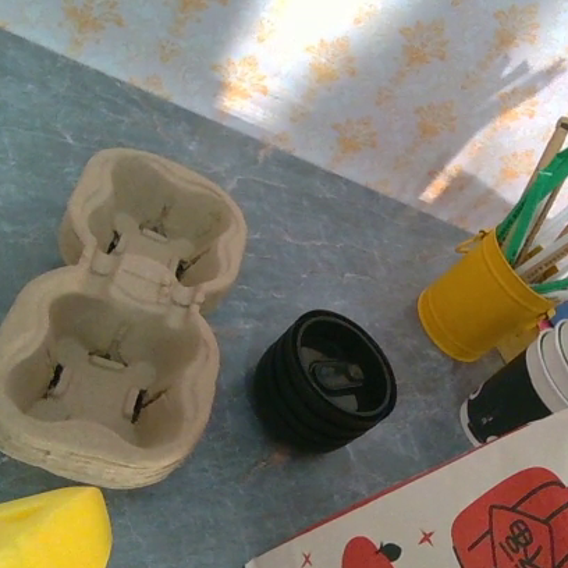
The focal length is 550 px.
(1) Is the yellow straw pot at x=478, y=305 to the left or right of the brown pulp cup carrier in the image?
Solution: right
(2) Is the brown pulp cup carrier less than 0.21 m wide?
Solution: yes
(3) Relative to the yellow straw pot at x=478, y=305, is the brown pulp cup carrier up or down in the image?
Solution: down
(4) quick depth q: does the brown pulp cup carrier need to go farther from the cam or closer to the cam to get to the yellow straw pot at x=478, y=305?
Solution: farther
